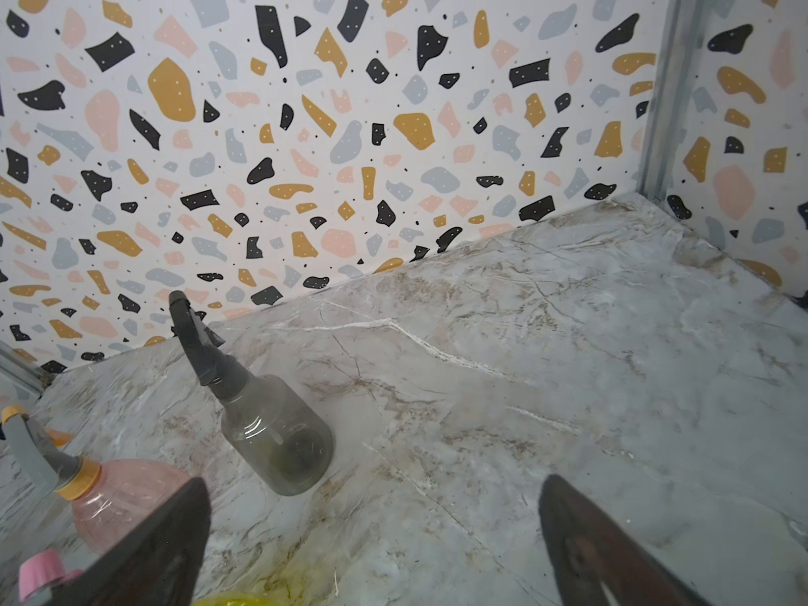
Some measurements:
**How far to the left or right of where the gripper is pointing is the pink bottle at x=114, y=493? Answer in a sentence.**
Laterally, the pink bottle at x=114, y=493 lies away from the gripper tips by 9 inches to the left.

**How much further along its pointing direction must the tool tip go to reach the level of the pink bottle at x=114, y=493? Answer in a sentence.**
Moving straight along its axis, the tool tip reaches the level of the pink bottle at x=114, y=493 after 5 inches.

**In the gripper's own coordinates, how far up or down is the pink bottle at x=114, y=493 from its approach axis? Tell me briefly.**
Shift 8 inches down.

